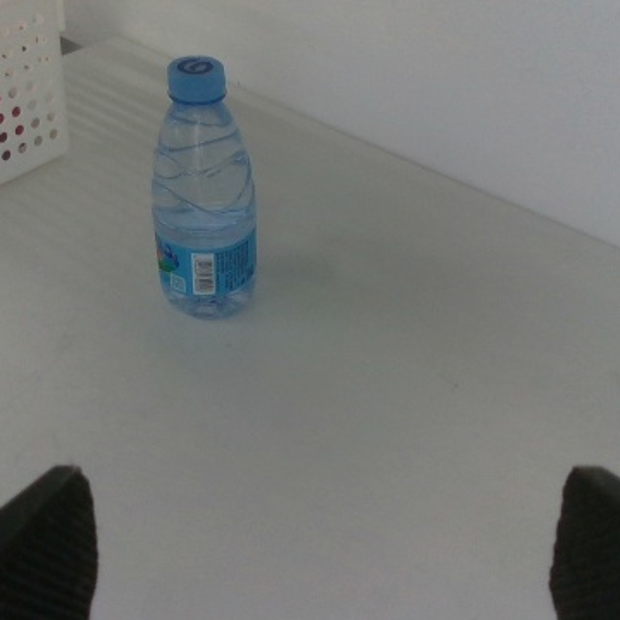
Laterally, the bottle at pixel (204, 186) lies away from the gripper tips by 5.8 centimeters left.
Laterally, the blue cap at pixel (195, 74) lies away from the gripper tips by 5.8 centimeters left.
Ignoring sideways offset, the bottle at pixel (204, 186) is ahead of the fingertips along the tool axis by 35.1 centimeters.
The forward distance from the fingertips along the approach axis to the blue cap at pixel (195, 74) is 33.6 centimeters.
